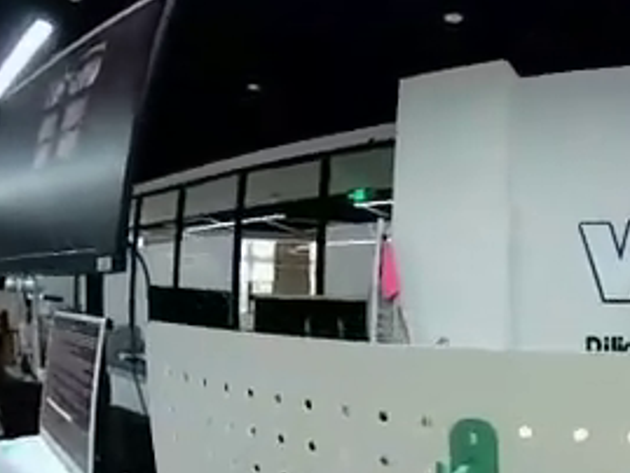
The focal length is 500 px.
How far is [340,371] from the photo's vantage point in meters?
0.265

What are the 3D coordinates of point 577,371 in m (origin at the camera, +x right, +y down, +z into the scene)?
(0.109, 0.059, 0.184)

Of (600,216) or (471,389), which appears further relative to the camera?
(600,216)

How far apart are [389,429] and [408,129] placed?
9.623 ft

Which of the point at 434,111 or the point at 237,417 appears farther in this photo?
the point at 434,111

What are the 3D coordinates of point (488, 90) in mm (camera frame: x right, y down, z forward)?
(985, -885, 2725)

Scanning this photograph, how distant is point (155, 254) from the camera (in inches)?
224.09

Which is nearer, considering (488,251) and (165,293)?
(488,251)

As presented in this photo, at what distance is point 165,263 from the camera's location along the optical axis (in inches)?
218.07

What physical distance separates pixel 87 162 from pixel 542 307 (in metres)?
2.521

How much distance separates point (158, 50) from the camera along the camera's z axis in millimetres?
559

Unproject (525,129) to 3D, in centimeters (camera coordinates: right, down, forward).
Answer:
(123.6, -66.0, 273.6)

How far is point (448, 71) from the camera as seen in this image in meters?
2.926

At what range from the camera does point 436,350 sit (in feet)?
0.750

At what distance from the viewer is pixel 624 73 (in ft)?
7.839

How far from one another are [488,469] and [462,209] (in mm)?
2599

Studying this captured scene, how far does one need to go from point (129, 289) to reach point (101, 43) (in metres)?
5.561

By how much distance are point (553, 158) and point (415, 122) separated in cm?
88.6

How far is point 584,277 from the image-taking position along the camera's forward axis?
2.385 metres

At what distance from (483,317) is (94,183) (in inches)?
90.85

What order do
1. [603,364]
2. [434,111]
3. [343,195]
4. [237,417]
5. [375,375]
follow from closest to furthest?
[603,364] → [375,375] → [237,417] → [434,111] → [343,195]

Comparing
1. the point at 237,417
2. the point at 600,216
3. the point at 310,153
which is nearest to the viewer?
the point at 237,417

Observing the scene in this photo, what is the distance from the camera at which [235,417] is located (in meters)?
0.320
